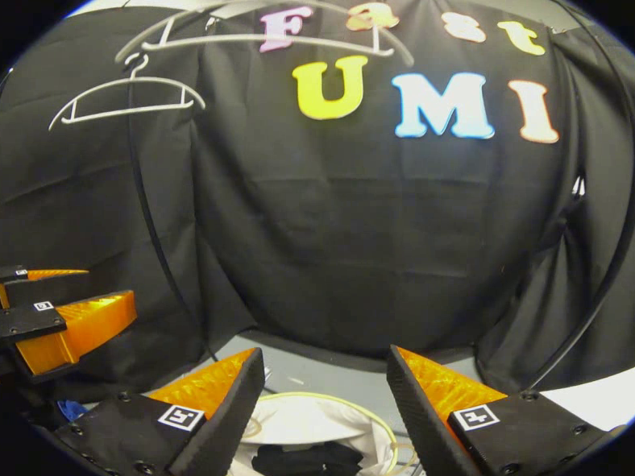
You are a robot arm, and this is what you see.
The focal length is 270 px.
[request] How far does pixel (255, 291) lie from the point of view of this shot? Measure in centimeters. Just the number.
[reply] 114.5
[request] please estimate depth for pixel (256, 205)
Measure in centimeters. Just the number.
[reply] 104.6
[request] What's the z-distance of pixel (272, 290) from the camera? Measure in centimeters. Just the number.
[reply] 112.3
